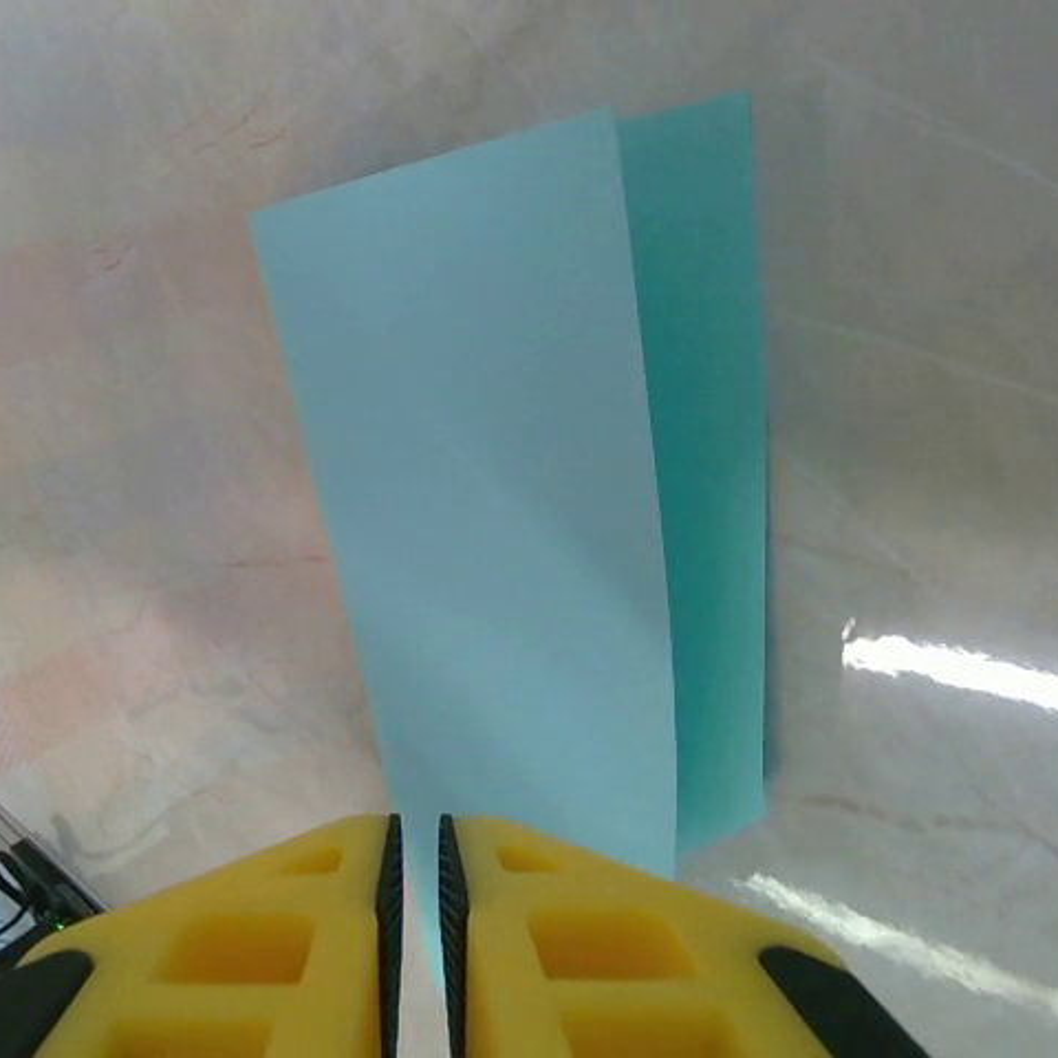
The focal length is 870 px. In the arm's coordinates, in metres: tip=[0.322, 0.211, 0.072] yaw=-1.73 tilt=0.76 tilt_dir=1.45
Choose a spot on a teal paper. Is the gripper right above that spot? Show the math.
Teal paper: at (688, 159)
Where the gripper would land: (674, 638)
Gap right in the image: about -0.008 m
Gap up in the image: about 0.064 m
Image right, in the arm's axes = (cos(yaw), sin(yaw)) = (cos(-1.73), sin(-1.73)) = (-0.159, -0.987)
Image up, in the arm's axes = (-sin(yaw), cos(yaw)) = (0.987, -0.159)
Move = gap right * image right + gap up * image up = -0.008 * (-0.159, -0.987) + 0.064 * (0.987, -0.159) = (0.064, -0.002) m
New position = tip + move = (0.322, 0.211) + (0.064, -0.002) = (0.386, 0.209) m
Distance to move = sqrt(0.064^2 + (-0.002)^2) = 0.064 m
Lined up (within 0.02 m)? 0.064 >= 0.02, so no
